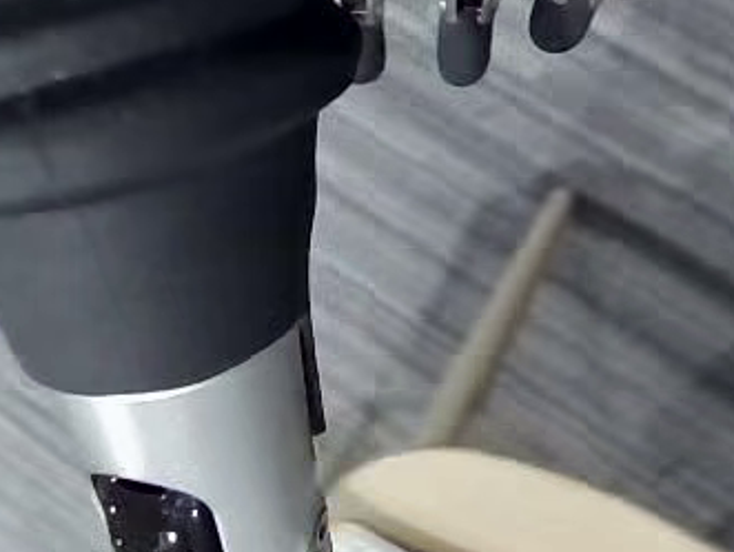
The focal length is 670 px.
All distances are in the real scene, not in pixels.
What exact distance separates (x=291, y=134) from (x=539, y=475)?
295mm

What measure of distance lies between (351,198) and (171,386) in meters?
0.70

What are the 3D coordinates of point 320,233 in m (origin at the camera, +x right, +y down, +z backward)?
(-0.055, -0.052, -0.797)

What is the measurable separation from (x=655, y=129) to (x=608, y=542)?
0.41m

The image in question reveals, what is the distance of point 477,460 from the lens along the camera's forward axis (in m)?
0.32

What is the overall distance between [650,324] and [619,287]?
50 millimetres

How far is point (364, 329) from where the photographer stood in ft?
2.74

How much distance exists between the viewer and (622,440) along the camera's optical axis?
2.491ft

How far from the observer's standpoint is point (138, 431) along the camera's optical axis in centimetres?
6.4

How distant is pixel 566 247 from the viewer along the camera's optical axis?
68.6 cm

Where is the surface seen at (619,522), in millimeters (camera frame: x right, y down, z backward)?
(115, 111, -317)

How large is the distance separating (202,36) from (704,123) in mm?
631

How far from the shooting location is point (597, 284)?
0.69 metres

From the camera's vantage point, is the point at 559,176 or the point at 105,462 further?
the point at 559,176

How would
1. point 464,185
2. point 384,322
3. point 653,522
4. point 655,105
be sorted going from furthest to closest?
point 384,322, point 464,185, point 655,105, point 653,522

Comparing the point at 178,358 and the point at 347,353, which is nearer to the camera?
the point at 178,358

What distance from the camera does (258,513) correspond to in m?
0.07

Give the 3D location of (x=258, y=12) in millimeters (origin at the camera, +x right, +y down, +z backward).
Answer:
(-9, -21, -52)

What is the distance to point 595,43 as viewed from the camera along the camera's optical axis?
0.59 m

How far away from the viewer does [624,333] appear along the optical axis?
703 mm

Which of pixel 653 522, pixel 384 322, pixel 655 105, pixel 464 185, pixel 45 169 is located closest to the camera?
pixel 45 169

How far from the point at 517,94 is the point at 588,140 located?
0.08 metres

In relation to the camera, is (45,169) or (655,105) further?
(655,105)
